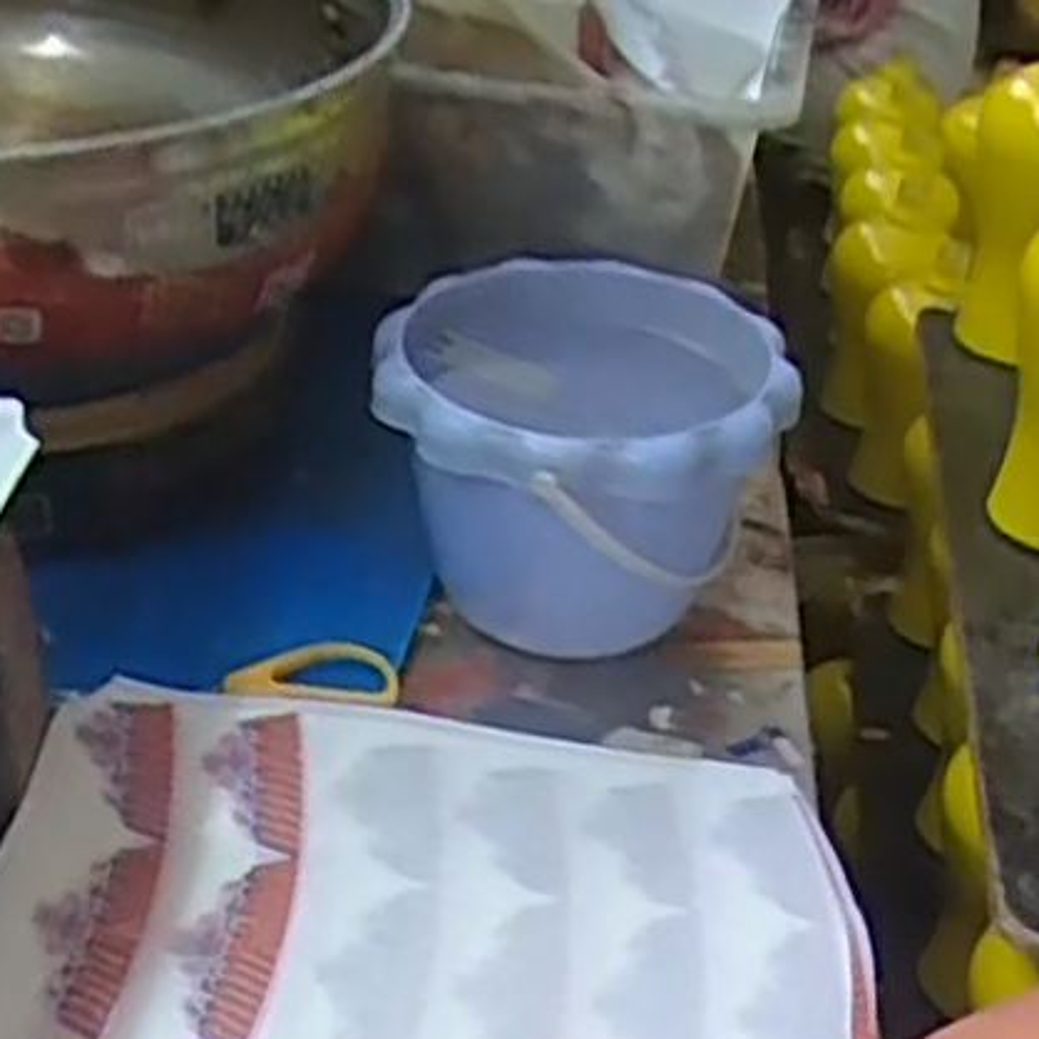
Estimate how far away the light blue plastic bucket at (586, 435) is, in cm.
64.2
